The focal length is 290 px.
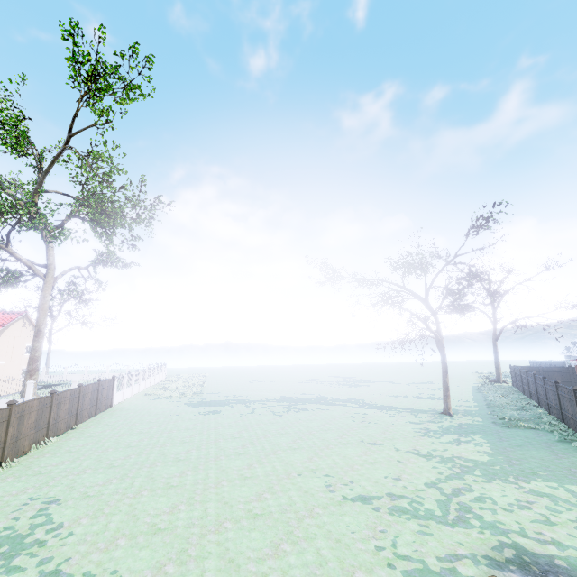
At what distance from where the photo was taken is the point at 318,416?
19828 mm

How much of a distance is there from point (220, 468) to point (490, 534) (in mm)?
8835

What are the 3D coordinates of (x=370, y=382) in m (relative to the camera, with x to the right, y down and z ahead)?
(11.77, 13.59, 41.62)

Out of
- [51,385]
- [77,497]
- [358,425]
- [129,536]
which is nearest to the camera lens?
[129,536]

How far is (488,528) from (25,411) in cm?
1798

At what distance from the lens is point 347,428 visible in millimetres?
16797

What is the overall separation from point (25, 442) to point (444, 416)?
23.9m

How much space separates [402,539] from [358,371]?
5701cm

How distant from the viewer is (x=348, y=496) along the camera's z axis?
909 cm

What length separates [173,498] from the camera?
9.11m

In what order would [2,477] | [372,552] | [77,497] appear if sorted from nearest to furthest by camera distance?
[372,552]
[77,497]
[2,477]

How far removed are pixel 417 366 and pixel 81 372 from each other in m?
84.3

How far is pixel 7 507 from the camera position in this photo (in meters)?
8.70

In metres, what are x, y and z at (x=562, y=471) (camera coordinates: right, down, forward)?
(10.10, 6.77, 10.65)

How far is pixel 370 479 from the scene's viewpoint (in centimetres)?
1026

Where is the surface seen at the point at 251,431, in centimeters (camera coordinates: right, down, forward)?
(-209, 816, 1648)

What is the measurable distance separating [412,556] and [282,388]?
3146 centimetres

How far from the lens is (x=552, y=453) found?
12625 mm

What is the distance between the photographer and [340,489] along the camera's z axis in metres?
9.56

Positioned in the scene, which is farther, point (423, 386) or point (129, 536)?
point (423, 386)

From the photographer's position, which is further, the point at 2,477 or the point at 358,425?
the point at 358,425

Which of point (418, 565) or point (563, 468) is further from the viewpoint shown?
point (563, 468)

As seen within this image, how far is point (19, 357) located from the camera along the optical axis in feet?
119
